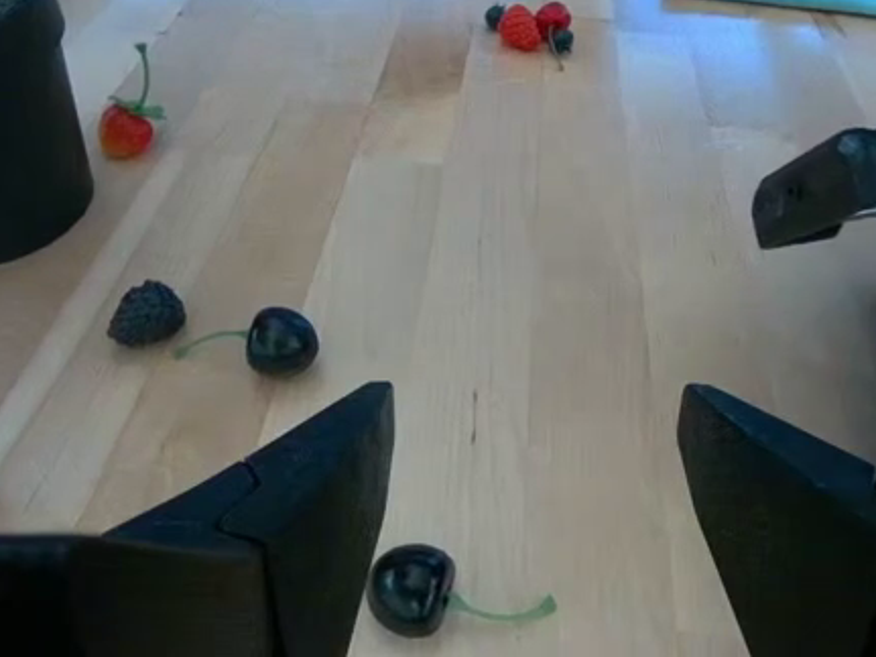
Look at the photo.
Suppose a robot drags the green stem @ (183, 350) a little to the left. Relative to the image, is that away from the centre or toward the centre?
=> away from the centre
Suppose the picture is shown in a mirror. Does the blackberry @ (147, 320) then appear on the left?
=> no
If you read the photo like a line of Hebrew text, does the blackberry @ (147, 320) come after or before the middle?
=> after
